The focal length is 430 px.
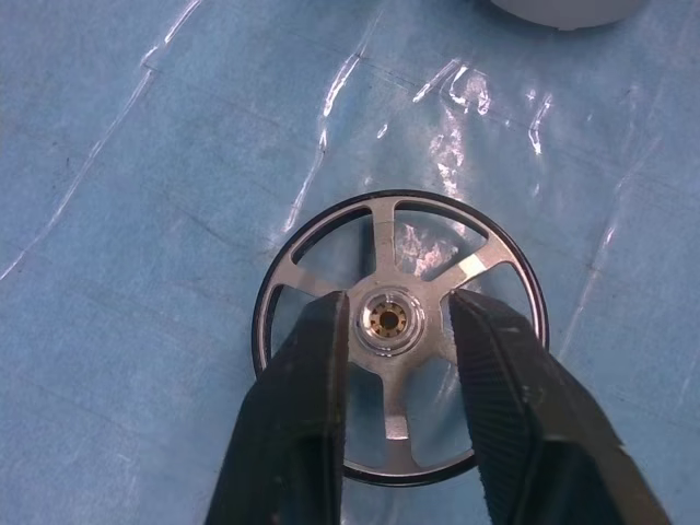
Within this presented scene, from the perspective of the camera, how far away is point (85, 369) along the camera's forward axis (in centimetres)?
14.9

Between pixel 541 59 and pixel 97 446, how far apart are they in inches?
8.59

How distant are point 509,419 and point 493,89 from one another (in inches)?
5.41

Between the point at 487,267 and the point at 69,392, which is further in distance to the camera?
the point at 69,392

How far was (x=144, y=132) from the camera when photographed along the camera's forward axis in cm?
16.0

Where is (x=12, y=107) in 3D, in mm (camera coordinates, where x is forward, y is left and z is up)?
(158, 130, 60)

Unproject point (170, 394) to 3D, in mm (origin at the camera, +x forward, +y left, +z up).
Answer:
(148, 65, -45)

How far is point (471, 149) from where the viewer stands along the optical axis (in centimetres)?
15.9

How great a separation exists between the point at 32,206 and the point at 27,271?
0.080 ft

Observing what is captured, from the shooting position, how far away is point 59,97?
160mm

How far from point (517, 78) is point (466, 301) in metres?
0.12

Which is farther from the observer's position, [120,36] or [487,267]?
[120,36]

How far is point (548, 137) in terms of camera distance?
163 mm

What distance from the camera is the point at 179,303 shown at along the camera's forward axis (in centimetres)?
15.2

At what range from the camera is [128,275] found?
15.3 centimetres

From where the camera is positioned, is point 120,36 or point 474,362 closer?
point 474,362

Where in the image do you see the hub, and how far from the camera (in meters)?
(388, 321), 0.109 meters

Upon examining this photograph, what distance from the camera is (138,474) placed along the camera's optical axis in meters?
0.14
